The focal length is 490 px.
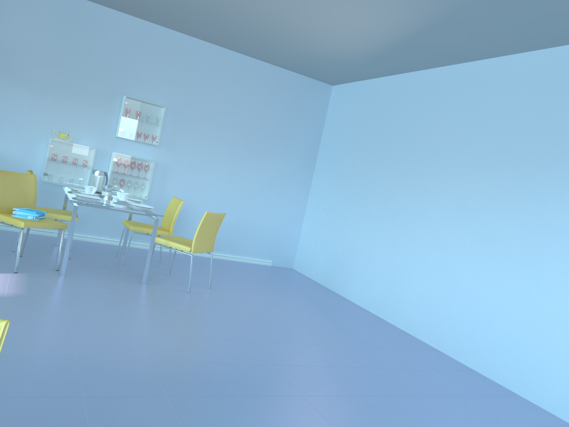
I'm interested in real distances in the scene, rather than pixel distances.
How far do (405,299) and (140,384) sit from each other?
285 cm

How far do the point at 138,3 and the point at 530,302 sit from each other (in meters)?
4.37

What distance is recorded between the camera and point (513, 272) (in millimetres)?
3512

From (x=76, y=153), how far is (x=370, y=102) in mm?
3267

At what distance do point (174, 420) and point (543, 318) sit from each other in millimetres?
2489

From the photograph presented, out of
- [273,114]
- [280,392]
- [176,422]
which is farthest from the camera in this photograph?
[273,114]

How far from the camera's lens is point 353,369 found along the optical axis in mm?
3101

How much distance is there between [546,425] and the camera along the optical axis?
2852 mm

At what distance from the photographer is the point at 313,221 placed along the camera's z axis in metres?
6.38

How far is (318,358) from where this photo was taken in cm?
317

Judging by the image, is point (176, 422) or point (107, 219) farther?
point (107, 219)

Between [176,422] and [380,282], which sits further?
[380,282]

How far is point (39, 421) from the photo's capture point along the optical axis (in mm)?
1788

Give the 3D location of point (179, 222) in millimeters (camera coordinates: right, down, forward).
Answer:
(-1250, 109, 5880)

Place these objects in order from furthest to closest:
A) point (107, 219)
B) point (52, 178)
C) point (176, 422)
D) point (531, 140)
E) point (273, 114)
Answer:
1. point (273, 114)
2. point (107, 219)
3. point (52, 178)
4. point (531, 140)
5. point (176, 422)

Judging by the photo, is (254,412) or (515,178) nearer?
(254,412)

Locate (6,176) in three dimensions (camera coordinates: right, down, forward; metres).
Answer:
(-2.17, -0.29, 3.85)

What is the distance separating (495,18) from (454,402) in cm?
259

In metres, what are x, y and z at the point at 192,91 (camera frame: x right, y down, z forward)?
(-1.07, -1.42, 5.73)

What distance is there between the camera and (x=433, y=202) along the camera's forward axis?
4.39 metres

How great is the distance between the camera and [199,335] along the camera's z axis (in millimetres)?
3109

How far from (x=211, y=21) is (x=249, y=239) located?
8.72ft

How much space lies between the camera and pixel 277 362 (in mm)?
2926
